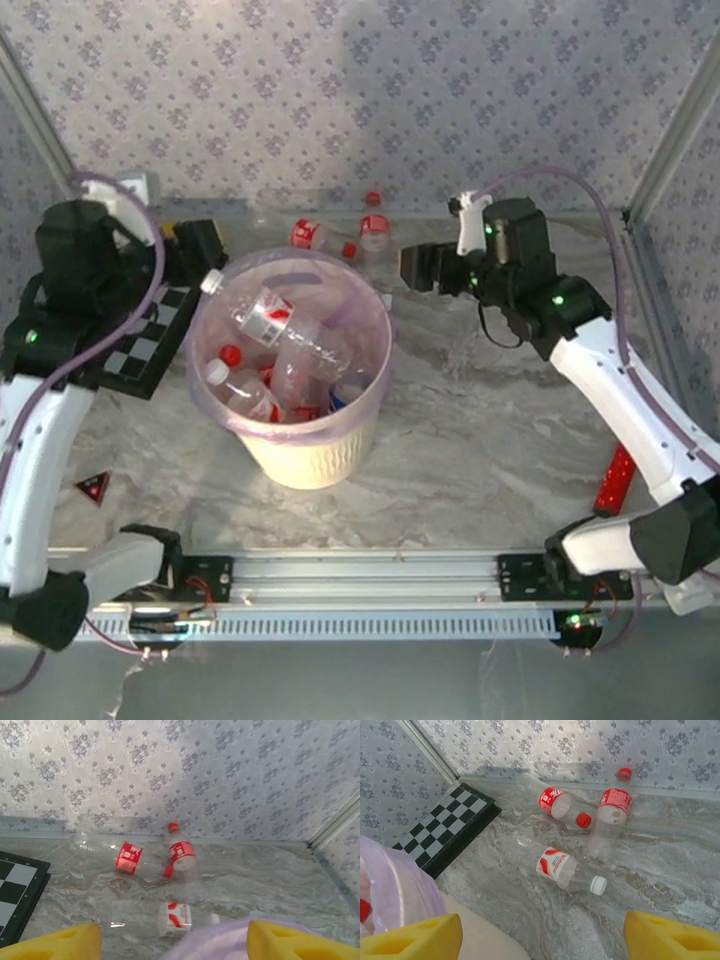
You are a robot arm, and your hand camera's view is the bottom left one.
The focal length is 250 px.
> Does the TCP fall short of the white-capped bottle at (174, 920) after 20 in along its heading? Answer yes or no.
No.
